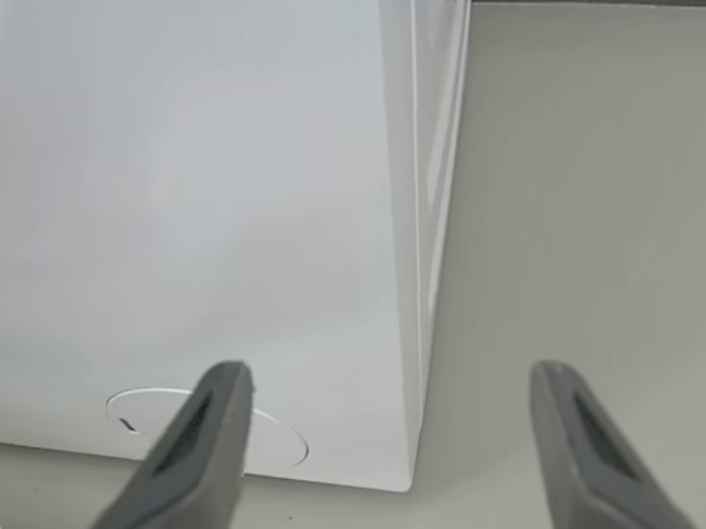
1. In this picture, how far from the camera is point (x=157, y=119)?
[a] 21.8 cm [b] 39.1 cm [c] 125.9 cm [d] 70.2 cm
[a] 21.8 cm
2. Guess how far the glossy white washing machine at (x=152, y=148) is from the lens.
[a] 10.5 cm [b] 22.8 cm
[b] 22.8 cm
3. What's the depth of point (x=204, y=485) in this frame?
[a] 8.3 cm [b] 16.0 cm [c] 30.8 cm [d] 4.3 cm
[a] 8.3 cm
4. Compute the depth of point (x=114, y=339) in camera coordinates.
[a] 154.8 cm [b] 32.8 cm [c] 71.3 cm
[b] 32.8 cm
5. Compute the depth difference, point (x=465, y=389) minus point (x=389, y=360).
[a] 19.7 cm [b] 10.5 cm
[a] 19.7 cm
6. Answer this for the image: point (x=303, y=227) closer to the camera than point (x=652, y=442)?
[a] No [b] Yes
[b] Yes
